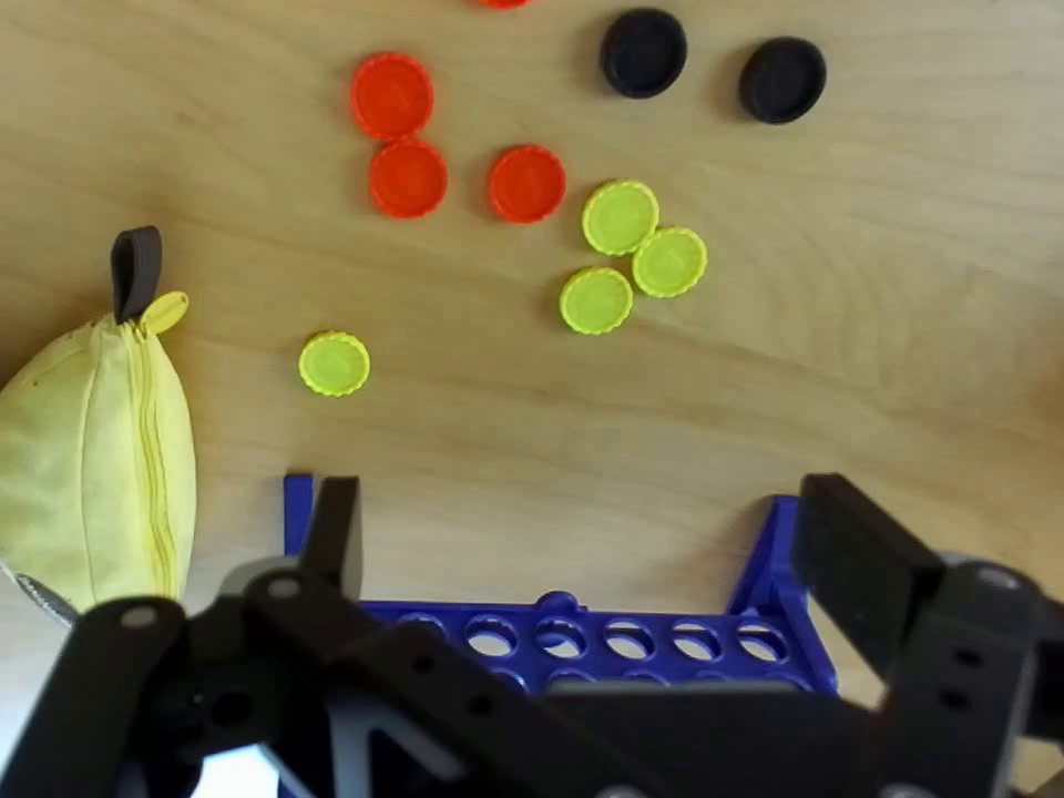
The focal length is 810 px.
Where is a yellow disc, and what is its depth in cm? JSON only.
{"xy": [620, 208], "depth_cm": 33.7}
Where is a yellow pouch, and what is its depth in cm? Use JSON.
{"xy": [88, 441], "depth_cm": 34.5}
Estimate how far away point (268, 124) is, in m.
0.316
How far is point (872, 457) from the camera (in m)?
0.425
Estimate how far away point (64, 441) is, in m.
0.346
